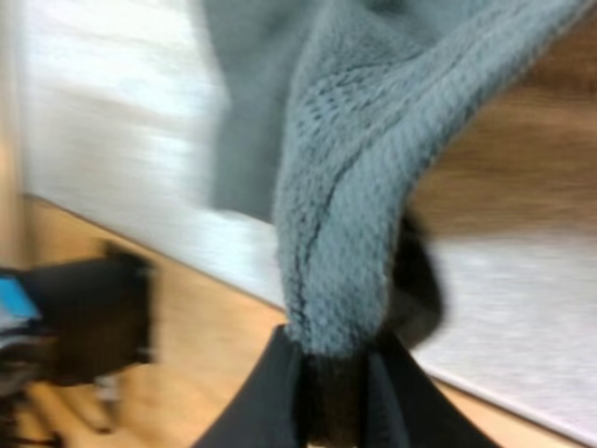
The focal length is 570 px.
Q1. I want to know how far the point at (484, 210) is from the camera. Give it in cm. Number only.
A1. 27.7

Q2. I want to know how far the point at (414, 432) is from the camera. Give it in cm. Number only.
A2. 7.0

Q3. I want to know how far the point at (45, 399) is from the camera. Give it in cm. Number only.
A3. 66.6

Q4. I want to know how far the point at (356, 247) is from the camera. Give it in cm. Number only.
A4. 10.5

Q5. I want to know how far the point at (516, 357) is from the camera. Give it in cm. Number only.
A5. 28.0

